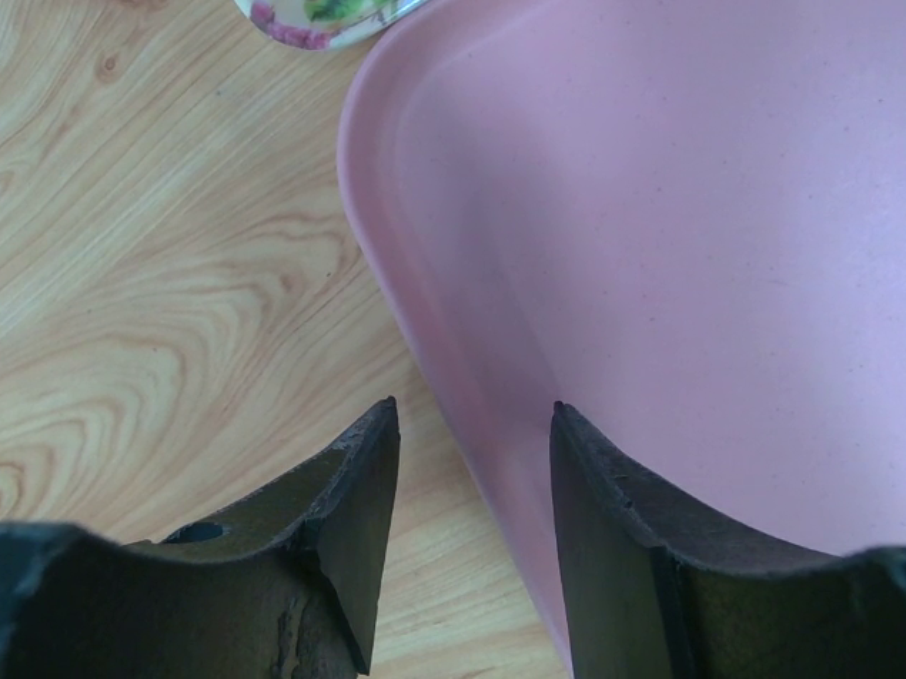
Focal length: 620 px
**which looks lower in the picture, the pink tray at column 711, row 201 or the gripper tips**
The gripper tips.

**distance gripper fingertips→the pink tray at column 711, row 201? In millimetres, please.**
72 mm.

